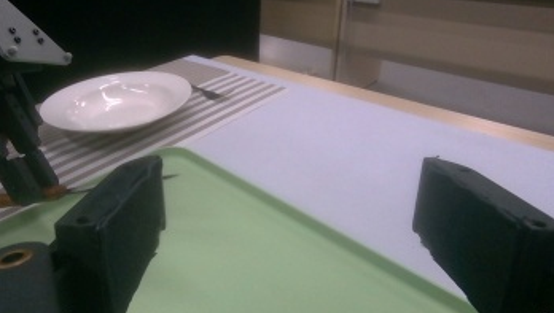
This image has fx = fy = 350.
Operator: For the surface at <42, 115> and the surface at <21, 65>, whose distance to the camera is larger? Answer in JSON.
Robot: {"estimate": "surface at <42, 115>"}
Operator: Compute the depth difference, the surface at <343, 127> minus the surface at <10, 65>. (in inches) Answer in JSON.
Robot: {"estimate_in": 10.3}
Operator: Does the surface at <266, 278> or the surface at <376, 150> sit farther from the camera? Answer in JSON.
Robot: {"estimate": "surface at <376, 150>"}
